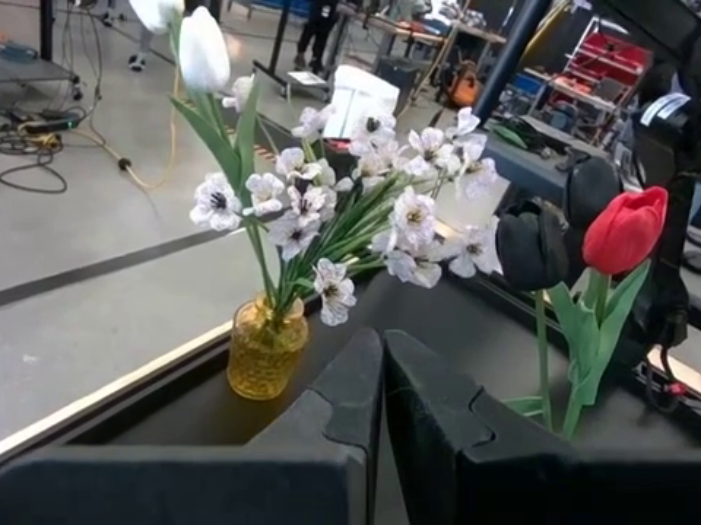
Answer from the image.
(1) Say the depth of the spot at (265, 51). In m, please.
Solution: about 5.10 metres
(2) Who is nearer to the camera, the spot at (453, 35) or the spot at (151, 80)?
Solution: the spot at (151, 80)
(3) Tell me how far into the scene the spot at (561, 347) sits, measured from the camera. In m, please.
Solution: about 0.72 metres
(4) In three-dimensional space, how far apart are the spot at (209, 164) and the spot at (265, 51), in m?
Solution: about 2.84 metres
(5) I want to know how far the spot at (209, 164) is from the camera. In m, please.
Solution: about 2.82 metres
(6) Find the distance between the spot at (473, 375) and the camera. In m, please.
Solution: about 0.60 metres
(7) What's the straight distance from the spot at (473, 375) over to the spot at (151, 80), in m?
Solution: about 3.82 metres
